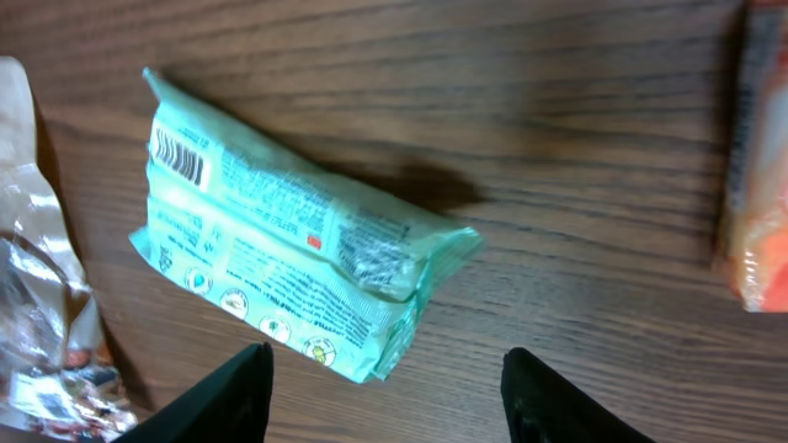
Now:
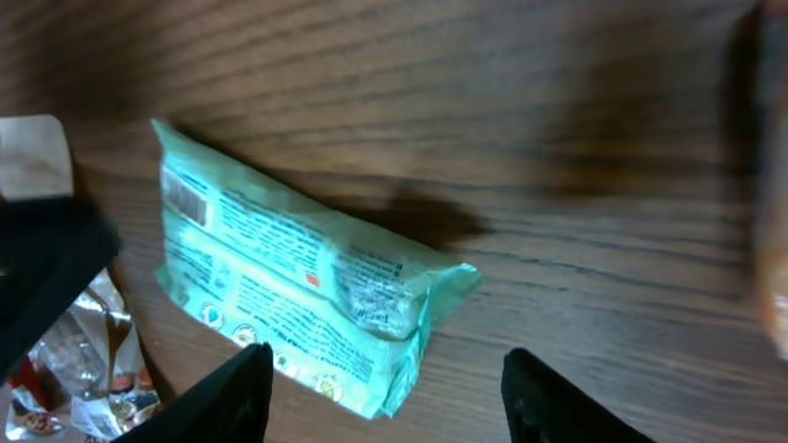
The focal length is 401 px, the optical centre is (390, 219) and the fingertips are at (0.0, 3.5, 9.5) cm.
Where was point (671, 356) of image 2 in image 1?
[642, 318]
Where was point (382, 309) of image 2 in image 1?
[385, 270]
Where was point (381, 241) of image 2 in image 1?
[389, 204]
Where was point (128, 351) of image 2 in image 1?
[86, 324]
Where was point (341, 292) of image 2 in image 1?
[345, 253]
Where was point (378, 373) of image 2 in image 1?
[374, 335]
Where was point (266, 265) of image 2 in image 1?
[263, 227]
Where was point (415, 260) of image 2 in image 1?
[422, 222]
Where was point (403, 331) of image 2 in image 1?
[403, 293]
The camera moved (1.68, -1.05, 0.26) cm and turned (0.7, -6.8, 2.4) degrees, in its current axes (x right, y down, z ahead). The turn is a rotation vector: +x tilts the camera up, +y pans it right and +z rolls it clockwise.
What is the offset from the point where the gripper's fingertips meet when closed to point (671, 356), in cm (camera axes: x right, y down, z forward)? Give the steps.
In image 1: (642, 318)
Lens distortion: small
Without the rotation = (642, 318) rotated by (-0.7, 6.8, -2.4) degrees = (720, 320)
Parallax in x = 720 - 671 = 49 px
Pixels from centre = 720 - 390 = 330 px
Depth = (focal length · move right - pixels from centre · move ahead) / parallax = (401 · 1.68 - 330 · 0.26) / 49 = (673.68 - 85.8) / 49 = 587.88 / 49 = 12.0 cm
Right of the camera = (x - centre x) · depth / focal length = (671 - 390) · 12.0 / 401 = 8.4 cm
Down from the camera = (y - centre y) · depth / focal length = (356 - 219) · 12.0 / 401 = 4.1 cm
Offset = (right, down, depth) - fingertips = (8.4, 4.1, 12.0) - (0.0, 3.5, 9.5) = (8.4, 0.6, 2.5) cm
Between the fingers? no
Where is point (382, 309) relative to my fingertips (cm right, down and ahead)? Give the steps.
In image 1: (385, 270)
Lens distortion: small
Without the rotation = (385, 270) rotated by (-0.7, 6.8, -2.4) degrees = (435, 274)
Parallax in x = 435 - 382 = 53 px
Pixels from centre = 435 - 390 = 45 px
Depth = (focal length · move right - pixels from centre · move ahead) / parallax = (401 · 1.68 - 45 · 0.26) / 53 = (673.68 - 11.7) / 53 = 661.98 / 53 = 12.5 cm
Right of the camera = (x - centre x) · depth / focal length = (382 - 390) · 12.5 / 401 = -0.2 cm
Down from the camera = (y - centre y) · depth / focal length = (309 - 219) · 12.5 / 401 = 2.8 cm
Offset = (right, down, depth) - fingertips = (-0.2, 2.8, 12.5) - (0.0, 3.5, 9.5) = (-0.2, -0.7, 3.0) cm
Between the fingers? no
